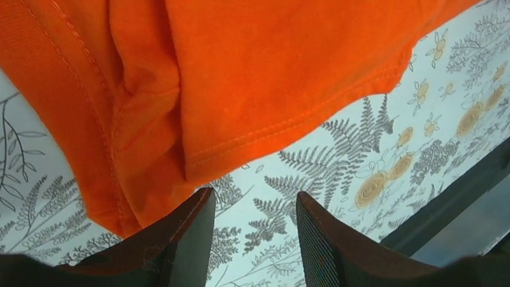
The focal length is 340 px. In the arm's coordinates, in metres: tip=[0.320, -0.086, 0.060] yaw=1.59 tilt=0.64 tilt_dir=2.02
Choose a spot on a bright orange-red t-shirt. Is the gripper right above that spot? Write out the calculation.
Bright orange-red t-shirt: pixel (171, 64)
Where the gripper would land: (225, 169)
Offset right in the picture: about -0.019 m
Offset up in the picture: about 0.057 m
Picture right, in the arm's axes = (cos(yaw), sin(yaw)) = (cos(1.59), sin(1.59)) = (-0.019, 1.000)
Picture up, in the arm's axes = (-sin(yaw), cos(yaw)) = (-1.000, -0.019)
Move = offset right * picture right + offset up * picture up = -0.019 * (-0.019, 1.000) + 0.057 * (-1.000, -0.019) = (-0.057, -0.020) m
Goal = tip + move = (0.320, -0.086) + (-0.057, -0.020) = (0.263, -0.106) m
Distance to move = sqrt((-0.057)^2 + (-0.020)^2) = 0.060 m
Lined up (within 0.02 m)? 0.060 >= 0.02, so no
